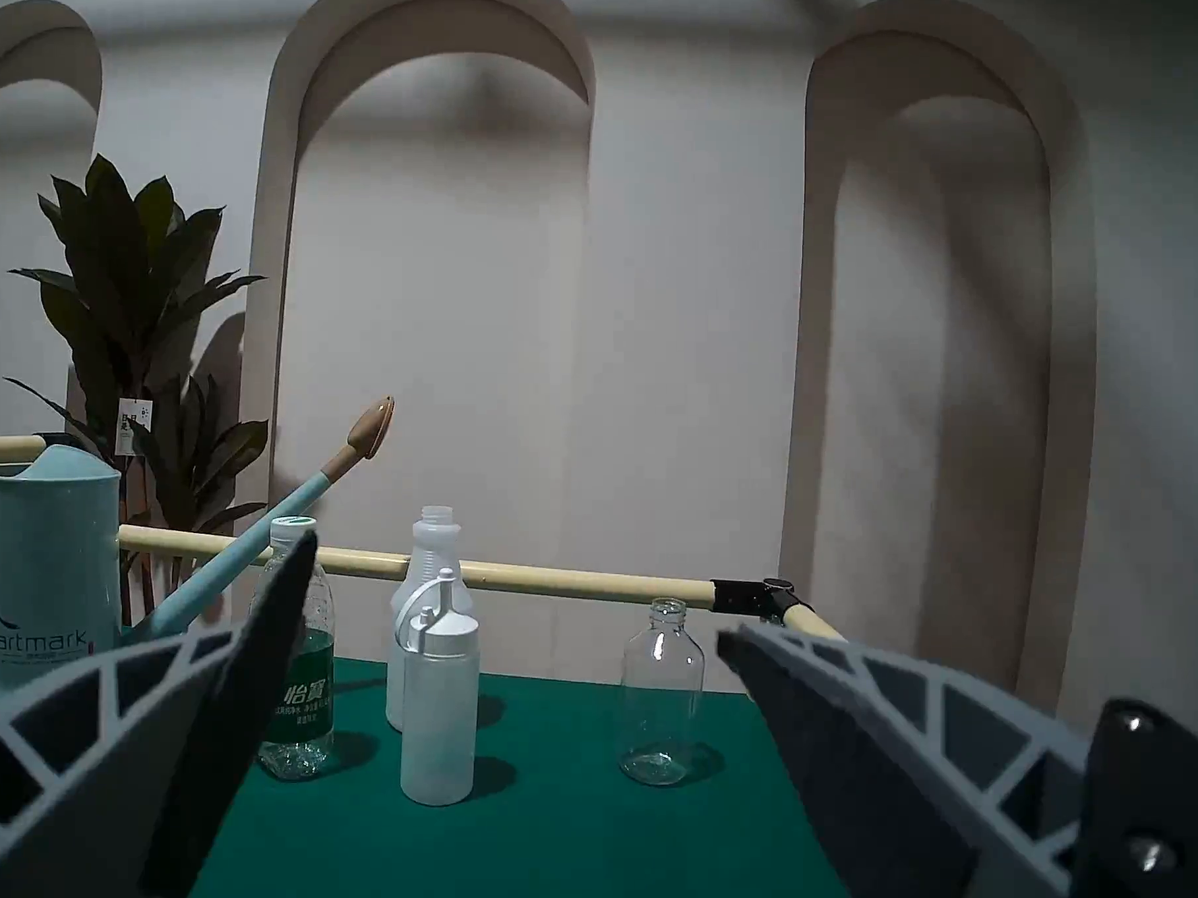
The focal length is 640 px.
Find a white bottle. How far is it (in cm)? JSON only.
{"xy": [444, 662], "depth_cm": 42.2}
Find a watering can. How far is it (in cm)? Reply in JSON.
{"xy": [45, 516], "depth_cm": 41.8}
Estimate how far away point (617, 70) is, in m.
1.45
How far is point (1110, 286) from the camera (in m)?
1.37
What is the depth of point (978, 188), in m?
1.58
